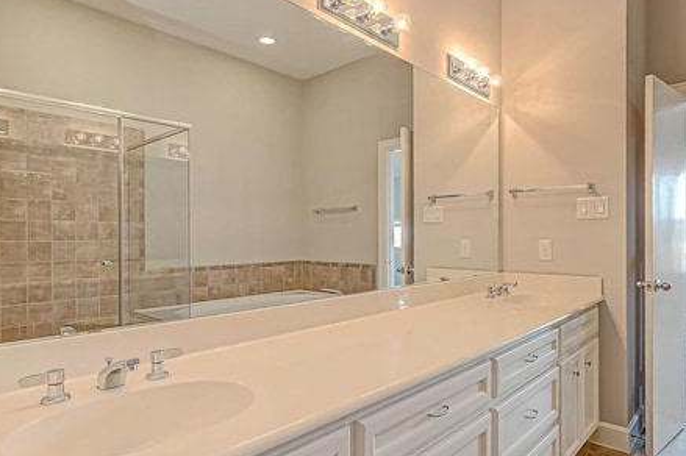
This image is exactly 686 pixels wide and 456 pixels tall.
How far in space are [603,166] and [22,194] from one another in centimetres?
268

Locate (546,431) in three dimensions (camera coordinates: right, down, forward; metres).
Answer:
(0.82, 0.83, 1.89)

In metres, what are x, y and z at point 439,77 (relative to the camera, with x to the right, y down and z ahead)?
(0.50, -0.78, 2.48)

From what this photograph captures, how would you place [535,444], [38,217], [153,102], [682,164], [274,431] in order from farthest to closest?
[682,164] > [535,444] > [153,102] > [38,217] > [274,431]

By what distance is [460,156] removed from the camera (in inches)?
105

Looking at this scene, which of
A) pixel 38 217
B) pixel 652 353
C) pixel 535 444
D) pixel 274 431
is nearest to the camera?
pixel 274 431

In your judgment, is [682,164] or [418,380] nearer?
[418,380]

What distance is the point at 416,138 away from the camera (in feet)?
7.59

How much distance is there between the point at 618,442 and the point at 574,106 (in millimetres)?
1870

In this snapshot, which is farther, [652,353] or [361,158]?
[652,353]

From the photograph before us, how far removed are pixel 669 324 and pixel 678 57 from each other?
65.5 inches

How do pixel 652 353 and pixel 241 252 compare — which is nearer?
pixel 241 252

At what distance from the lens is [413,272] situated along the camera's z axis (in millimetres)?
2242

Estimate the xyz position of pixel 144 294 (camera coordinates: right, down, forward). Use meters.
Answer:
(-0.53, 0.18, 1.26)

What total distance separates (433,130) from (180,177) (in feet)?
4.88

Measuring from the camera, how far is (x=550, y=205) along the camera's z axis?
2.81 metres

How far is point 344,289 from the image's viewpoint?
1848 mm

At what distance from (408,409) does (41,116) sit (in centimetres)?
110

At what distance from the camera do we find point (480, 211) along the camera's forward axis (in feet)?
9.13

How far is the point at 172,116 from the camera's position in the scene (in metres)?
1.34

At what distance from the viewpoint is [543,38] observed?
2893mm

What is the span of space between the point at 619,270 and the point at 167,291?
234 centimetres

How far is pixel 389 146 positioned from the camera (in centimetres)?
213
